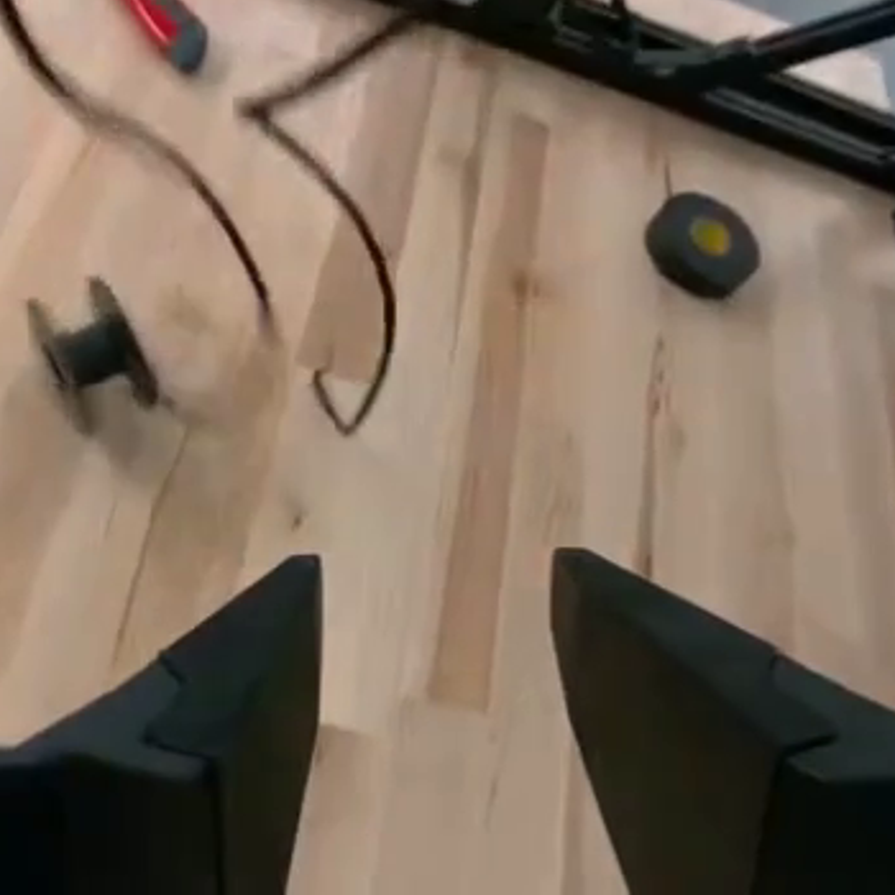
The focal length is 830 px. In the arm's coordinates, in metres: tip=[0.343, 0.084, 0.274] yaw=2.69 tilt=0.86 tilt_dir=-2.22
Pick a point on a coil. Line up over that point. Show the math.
Coil: pixel (95, 351)
Spot straight below the gripper: (238, 792)
Offset right in the picture: about -0.084 m
Offset up in the picture: about 0.185 m
Picture right, in the arm's axes = (cos(yaw), sin(yaw)) = (cos(2.69), sin(2.69)) = (-0.900, 0.436)
Picture up, in the arm's axes = (-sin(yaw), cos(yaw)) = (-0.436, -0.900)
Move = offset right * picture right + offset up * picture up = -0.084 * (-0.900, 0.436) + 0.185 * (-0.436, -0.900) = (-0.005, -0.203) m
New position = tip + move = (0.343, 0.084) + (-0.005, -0.203) = (0.338, -0.119) m
Length of the move = sqrt((-0.005)^2 + (-0.203)^2) = 0.203 m
Already lined up (within 0.02 m)? 0.203 >= 0.02, so no
